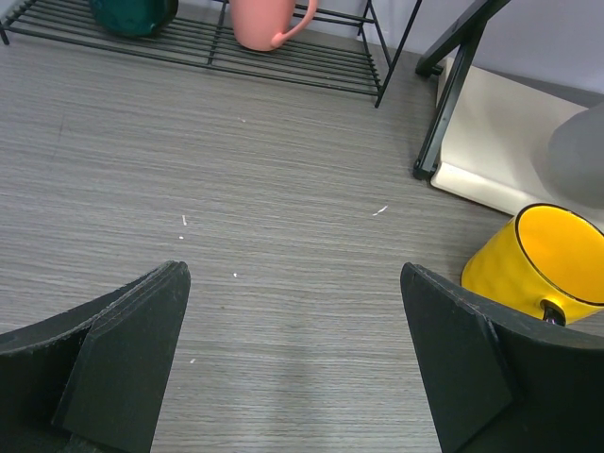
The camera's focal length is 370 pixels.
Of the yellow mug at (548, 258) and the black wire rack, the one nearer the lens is the yellow mug.
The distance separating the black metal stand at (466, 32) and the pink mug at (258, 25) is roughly 23.2 centimeters.
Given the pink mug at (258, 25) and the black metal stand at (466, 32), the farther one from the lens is the pink mug.
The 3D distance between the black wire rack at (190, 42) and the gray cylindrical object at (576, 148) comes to 46.3 centimeters.
